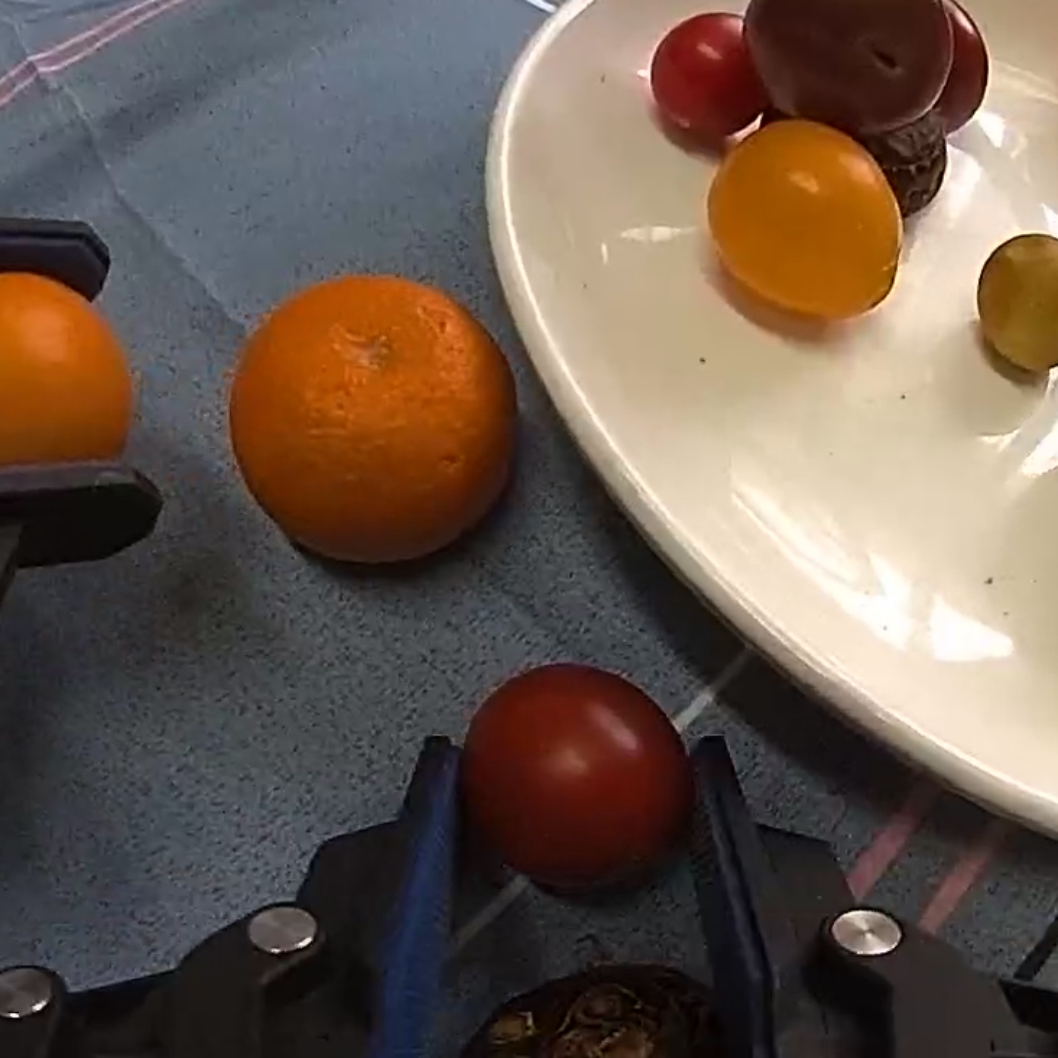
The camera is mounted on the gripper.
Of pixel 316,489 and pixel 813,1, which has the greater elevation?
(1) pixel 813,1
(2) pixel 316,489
1
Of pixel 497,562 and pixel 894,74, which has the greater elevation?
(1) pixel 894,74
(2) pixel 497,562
1
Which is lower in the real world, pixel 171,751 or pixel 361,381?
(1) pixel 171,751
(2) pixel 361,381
1
